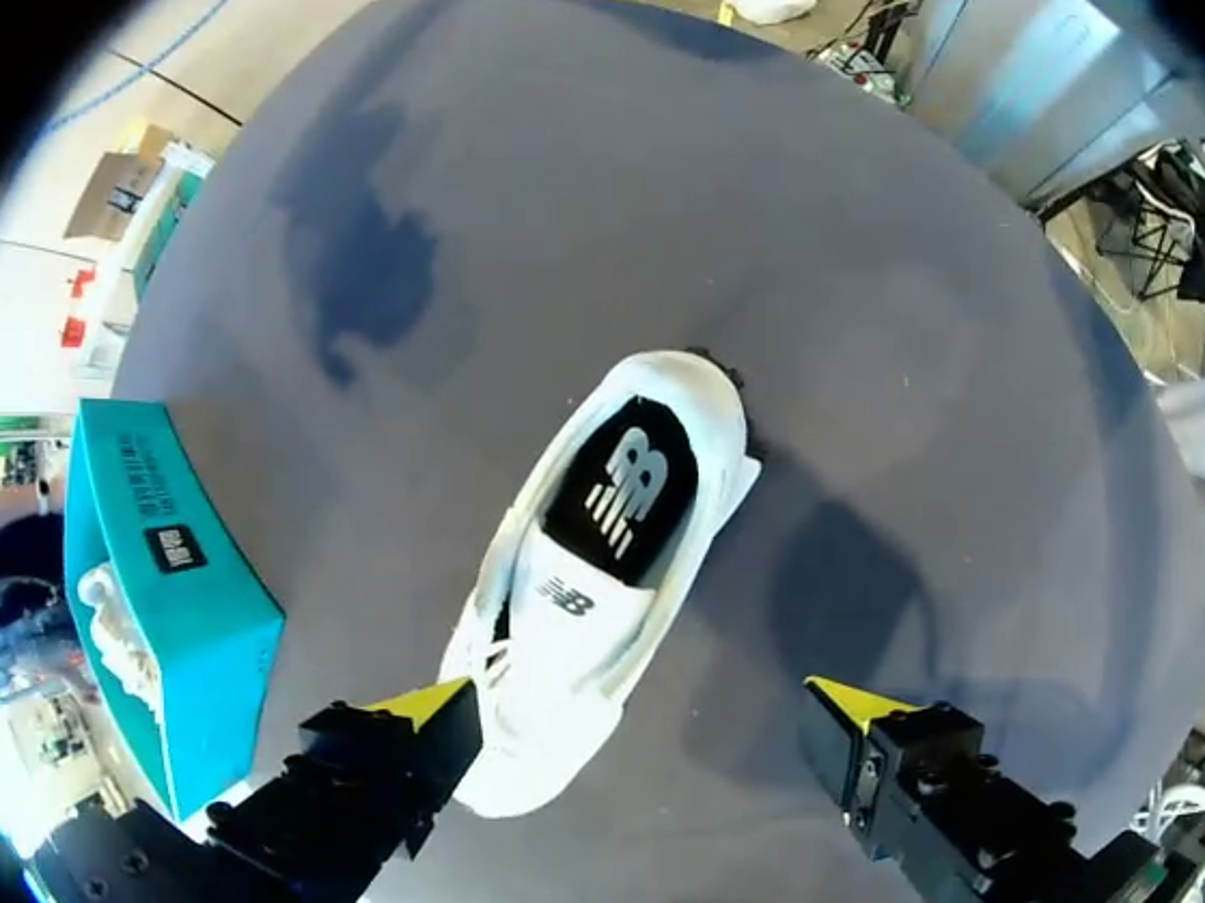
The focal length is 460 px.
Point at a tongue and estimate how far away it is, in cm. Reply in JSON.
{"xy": [572, 615], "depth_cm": 16.7}
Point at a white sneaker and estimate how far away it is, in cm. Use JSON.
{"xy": [600, 544], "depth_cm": 22.0}
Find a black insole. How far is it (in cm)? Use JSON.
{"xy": [630, 485], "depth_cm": 21.6}
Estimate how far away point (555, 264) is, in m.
0.252
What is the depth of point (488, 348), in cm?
25.9
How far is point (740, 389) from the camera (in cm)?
24.6
